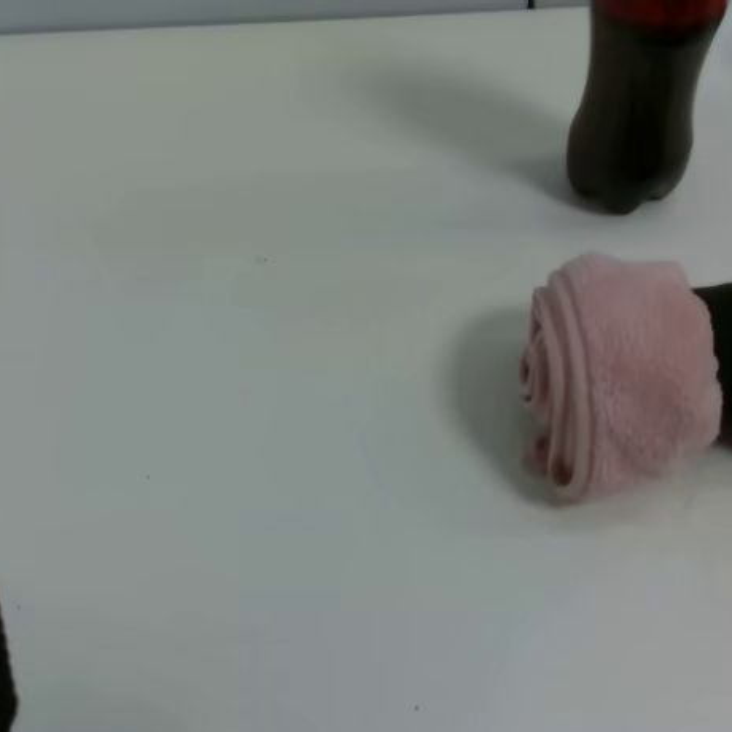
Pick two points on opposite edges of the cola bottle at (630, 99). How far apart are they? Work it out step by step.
Physical size ≈ 5.1 cm
Opposite edges: (584, 92), (692, 110)
Size in the image = √((692 − 584)² + (110 − 92)²) = 109 px
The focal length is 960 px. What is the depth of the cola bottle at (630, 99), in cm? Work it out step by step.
Distance from the camera = focal length × physical size ÷ size in the image = 960 × 5.1 ÷ 109 = 44.9 cm
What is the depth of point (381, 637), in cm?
37.6
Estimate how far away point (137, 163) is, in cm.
55.0
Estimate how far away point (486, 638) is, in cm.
37.3
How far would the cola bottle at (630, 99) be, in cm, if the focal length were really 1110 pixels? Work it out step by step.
Distance from the camera = focal length × physical size ÷ size in the image = 1110 × 5.1 ÷ 109 = 51.9 cm
